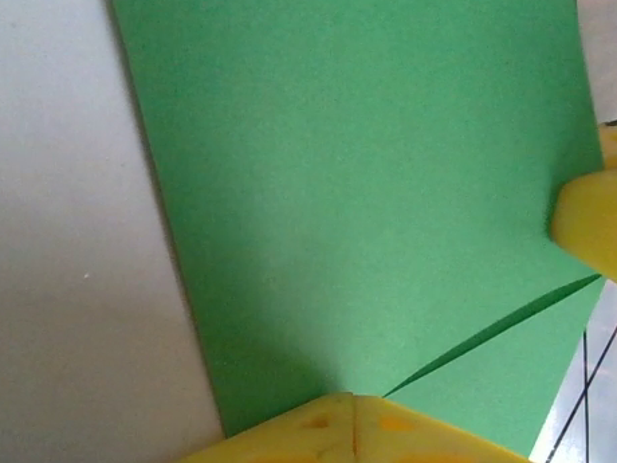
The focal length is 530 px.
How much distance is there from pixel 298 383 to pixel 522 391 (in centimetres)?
7.5

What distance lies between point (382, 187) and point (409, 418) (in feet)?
0.127

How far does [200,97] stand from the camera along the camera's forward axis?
0.230ft

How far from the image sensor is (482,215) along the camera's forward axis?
0.360 ft

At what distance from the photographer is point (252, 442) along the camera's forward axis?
0.243 ft

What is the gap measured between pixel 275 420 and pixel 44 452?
32mm

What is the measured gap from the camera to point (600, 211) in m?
0.108

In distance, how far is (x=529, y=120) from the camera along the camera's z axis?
11.1 centimetres

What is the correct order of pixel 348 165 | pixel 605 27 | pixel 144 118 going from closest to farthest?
1. pixel 144 118
2. pixel 348 165
3. pixel 605 27

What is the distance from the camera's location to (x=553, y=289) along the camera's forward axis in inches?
5.10

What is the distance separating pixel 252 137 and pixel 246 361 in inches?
1.31

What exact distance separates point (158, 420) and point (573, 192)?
0.094 metres

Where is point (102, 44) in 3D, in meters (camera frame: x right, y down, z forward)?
(-0.024, -0.021, 0.062)

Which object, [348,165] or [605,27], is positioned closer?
[348,165]

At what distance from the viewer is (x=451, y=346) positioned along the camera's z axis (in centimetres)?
11.2

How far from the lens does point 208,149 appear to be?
0.236 ft

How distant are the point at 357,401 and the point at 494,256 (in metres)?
0.049

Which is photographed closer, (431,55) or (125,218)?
(125,218)

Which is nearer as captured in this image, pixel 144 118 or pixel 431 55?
pixel 144 118

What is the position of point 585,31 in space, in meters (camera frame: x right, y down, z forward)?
(0.097, -0.070, 0.178)

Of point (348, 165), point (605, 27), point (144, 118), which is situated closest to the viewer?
point (144, 118)

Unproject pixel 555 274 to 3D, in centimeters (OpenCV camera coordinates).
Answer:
(6.1, 1.1, 12.8)

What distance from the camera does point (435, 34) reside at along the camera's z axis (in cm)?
9.4
